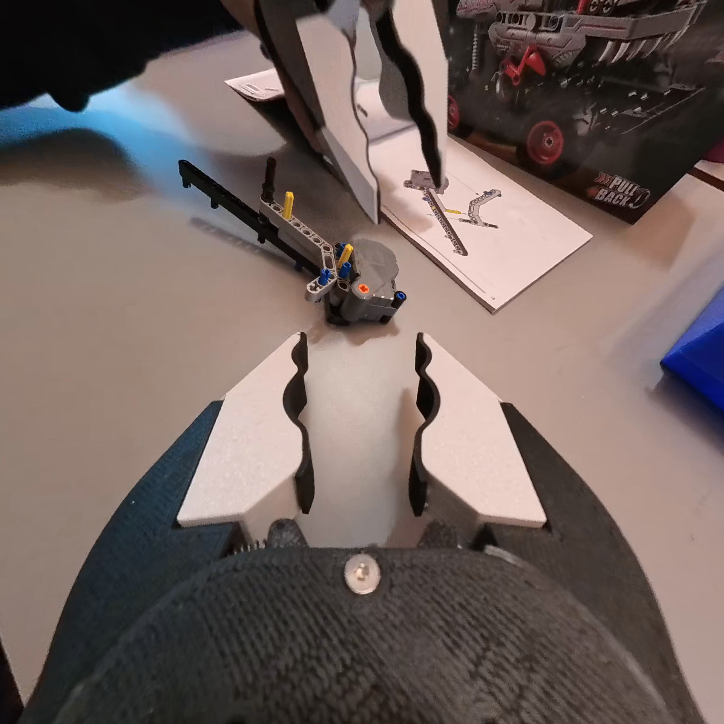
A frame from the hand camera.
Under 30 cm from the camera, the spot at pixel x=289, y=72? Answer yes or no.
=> yes
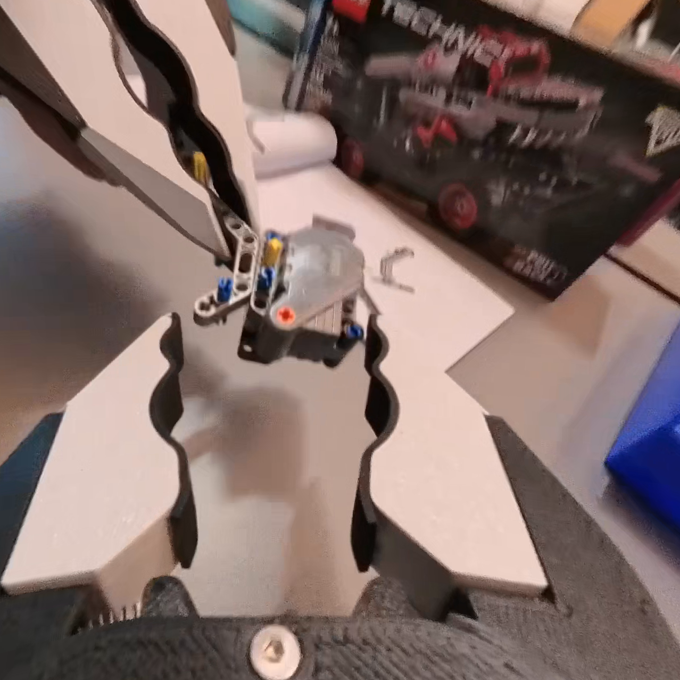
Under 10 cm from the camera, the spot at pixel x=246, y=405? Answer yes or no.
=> no
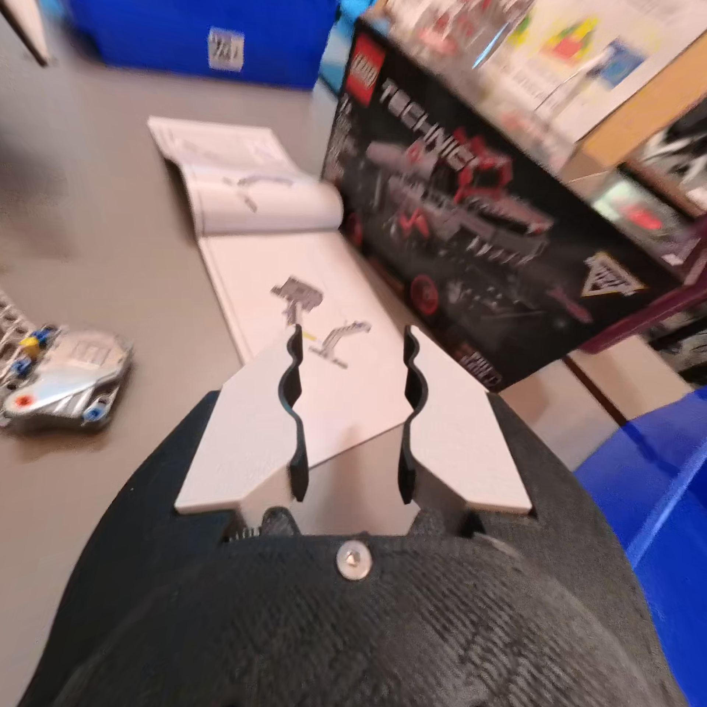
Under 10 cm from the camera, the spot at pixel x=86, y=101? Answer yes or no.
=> no
